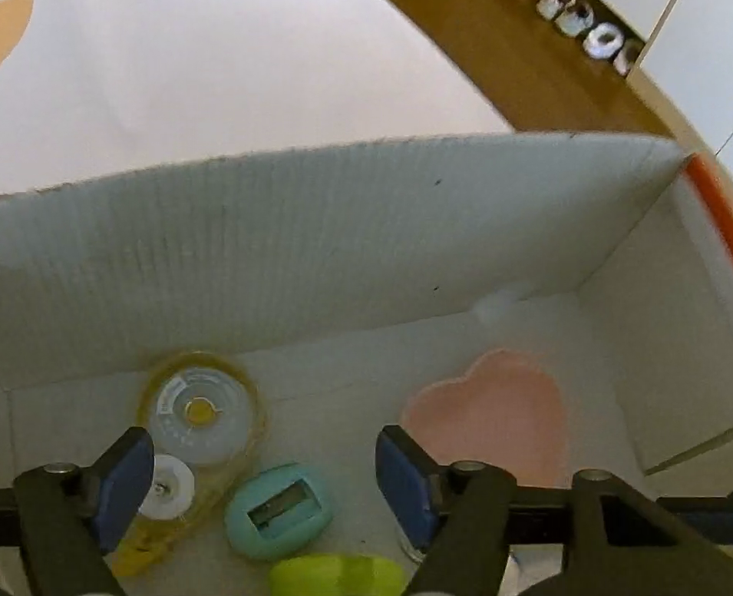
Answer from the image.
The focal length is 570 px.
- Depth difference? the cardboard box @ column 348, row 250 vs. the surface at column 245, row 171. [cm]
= 4.7
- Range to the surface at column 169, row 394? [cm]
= 19.9
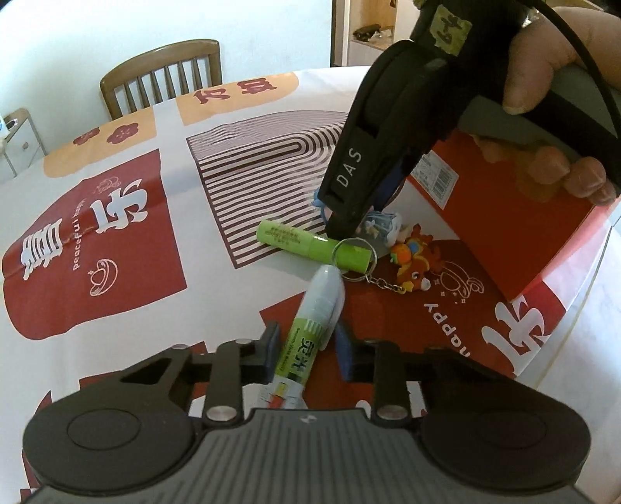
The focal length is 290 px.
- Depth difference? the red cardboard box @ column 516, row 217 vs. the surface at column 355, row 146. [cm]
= 5.2
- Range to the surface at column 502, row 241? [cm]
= 17.3
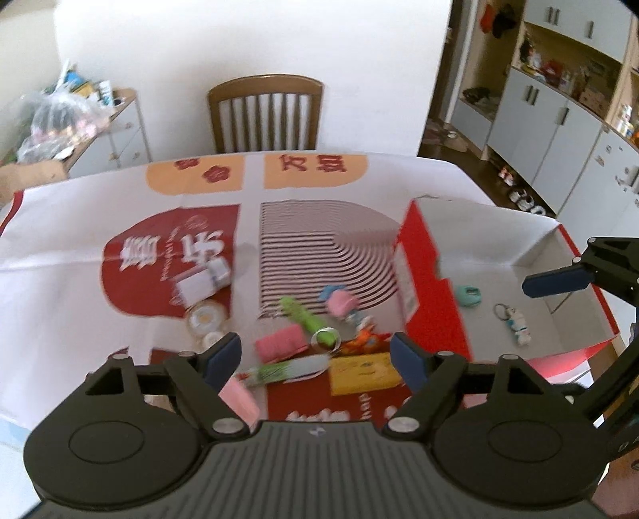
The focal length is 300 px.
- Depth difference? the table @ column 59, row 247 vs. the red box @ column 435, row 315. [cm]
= 11.5
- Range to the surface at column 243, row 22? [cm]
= 80.3
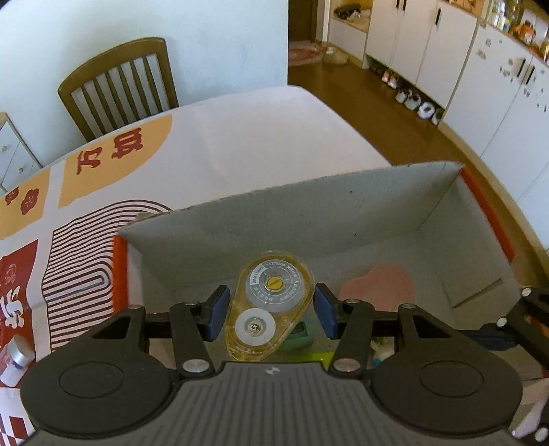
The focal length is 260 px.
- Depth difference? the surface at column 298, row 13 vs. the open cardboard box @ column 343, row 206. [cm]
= 181.0
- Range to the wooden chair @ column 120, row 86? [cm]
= 78.7
